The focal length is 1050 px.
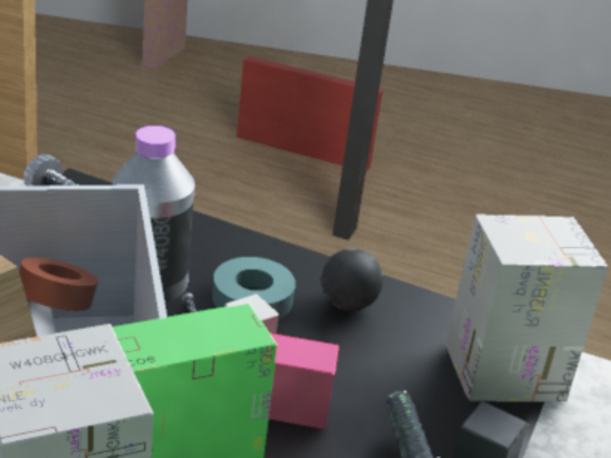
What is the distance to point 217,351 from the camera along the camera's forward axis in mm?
551

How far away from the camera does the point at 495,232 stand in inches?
30.23

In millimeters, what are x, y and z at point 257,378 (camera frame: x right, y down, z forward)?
(-26, 81, 570)

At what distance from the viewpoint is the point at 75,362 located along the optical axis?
478 mm

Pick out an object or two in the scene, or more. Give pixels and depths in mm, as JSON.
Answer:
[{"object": "block", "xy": [489, 443], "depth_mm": 712}, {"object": "box", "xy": [524, 308], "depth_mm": 755}]

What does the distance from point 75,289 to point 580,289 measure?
1.158 feet

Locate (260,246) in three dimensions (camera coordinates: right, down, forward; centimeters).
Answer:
(-4.0, 1.5, 94.4)

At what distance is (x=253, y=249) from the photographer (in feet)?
3.080

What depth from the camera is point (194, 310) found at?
0.838m

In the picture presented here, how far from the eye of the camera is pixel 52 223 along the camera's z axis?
2.524ft

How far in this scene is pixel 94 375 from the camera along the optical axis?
1.550 feet

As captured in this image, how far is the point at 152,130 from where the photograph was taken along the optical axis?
812 millimetres
